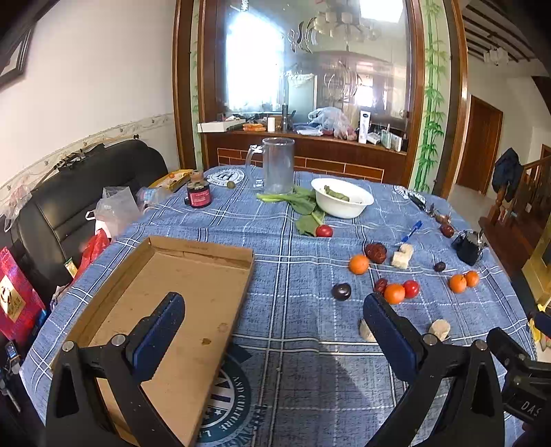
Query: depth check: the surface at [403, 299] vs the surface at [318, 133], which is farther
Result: My answer is the surface at [318, 133].
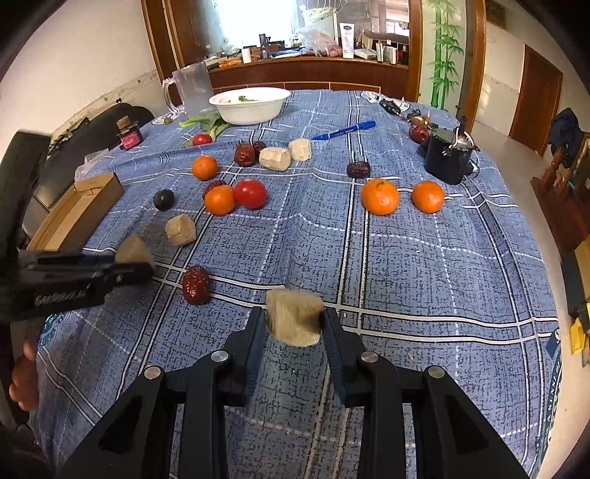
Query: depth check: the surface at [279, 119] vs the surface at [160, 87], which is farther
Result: My answer is the surface at [160, 87].
